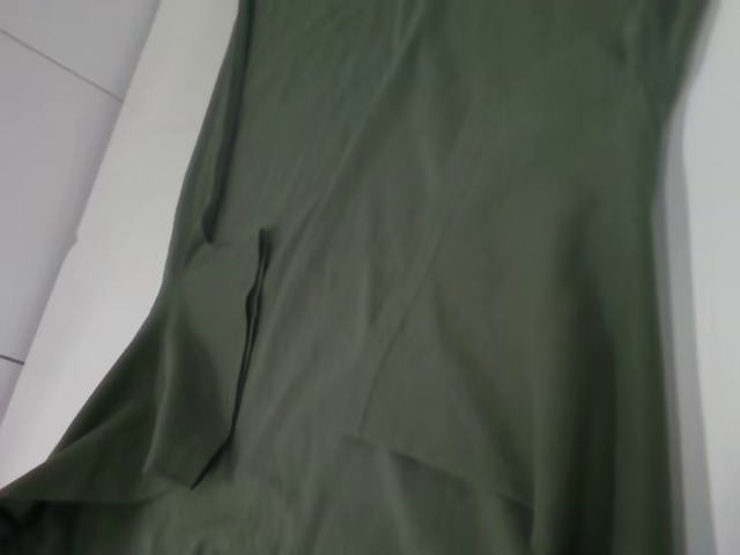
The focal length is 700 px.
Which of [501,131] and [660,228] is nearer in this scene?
[660,228]

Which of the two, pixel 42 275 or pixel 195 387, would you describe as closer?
pixel 195 387

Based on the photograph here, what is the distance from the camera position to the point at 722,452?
0.713 ft

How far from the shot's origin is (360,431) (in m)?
0.331

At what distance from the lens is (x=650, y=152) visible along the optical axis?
0.275 m

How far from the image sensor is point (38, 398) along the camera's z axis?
747mm

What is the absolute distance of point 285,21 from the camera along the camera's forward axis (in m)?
0.629

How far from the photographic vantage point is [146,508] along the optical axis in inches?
18.08

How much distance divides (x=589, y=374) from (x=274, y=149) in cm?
34.9

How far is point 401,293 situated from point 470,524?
12.1cm

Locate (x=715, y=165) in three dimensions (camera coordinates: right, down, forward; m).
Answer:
(0.122, -0.042, 0.255)

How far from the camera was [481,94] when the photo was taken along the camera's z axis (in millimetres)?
366

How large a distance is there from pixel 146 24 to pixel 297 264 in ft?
2.632

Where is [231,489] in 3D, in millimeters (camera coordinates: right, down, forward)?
(-81, 116, 394)

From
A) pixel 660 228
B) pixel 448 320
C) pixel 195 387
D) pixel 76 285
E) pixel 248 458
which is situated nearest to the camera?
pixel 660 228

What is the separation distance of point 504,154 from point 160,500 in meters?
0.304

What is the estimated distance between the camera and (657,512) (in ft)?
0.735

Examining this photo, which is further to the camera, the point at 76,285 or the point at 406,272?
the point at 76,285

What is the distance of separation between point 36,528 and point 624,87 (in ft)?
1.607

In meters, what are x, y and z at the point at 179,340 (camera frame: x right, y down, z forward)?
(-0.138, 0.042, 0.493)

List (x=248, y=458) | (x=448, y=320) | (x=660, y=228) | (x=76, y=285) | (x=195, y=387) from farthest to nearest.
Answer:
(x=76, y=285) > (x=195, y=387) > (x=248, y=458) > (x=448, y=320) > (x=660, y=228)

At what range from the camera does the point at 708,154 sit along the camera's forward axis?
260 millimetres

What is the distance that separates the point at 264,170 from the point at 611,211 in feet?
1.046
